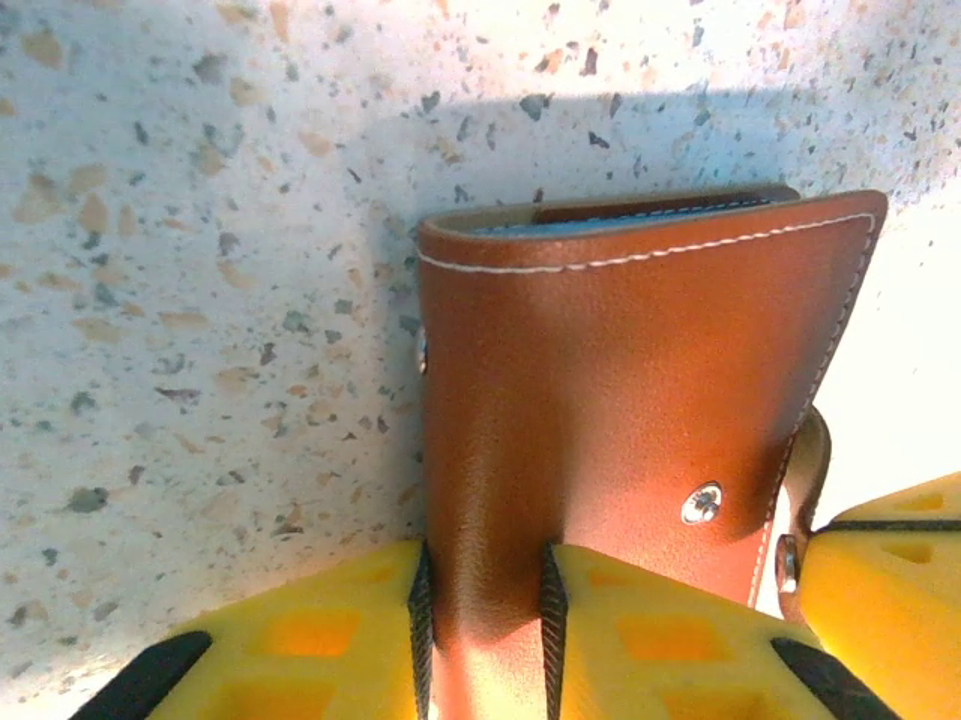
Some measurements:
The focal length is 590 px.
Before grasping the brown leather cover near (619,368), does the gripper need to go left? no
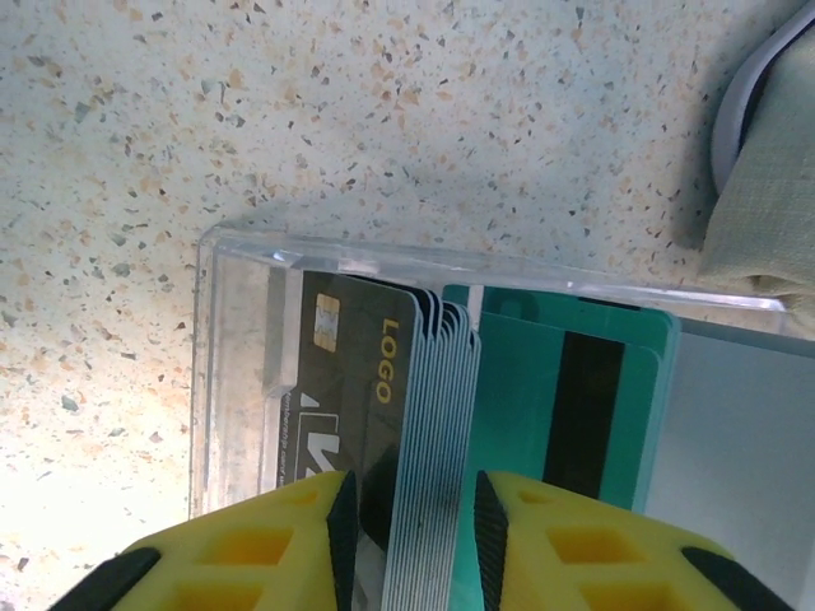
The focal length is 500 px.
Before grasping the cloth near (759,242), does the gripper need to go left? no
